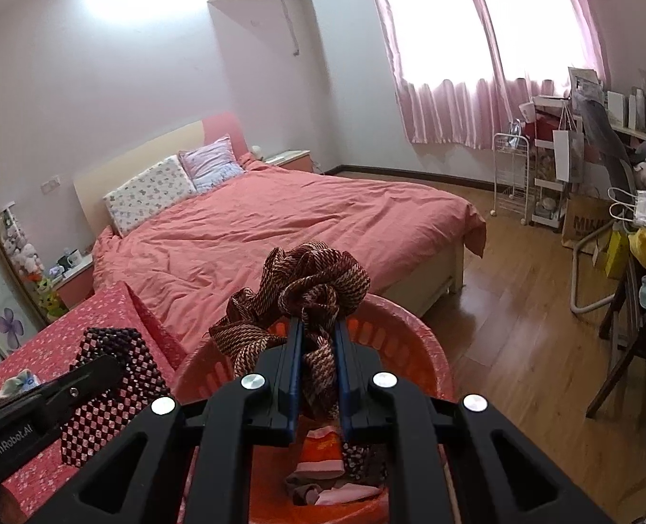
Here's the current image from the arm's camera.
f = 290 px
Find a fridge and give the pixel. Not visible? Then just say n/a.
n/a
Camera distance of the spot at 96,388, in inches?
Seen from the camera, the spot at 96,388 lies at a depth of 4.0 inches.
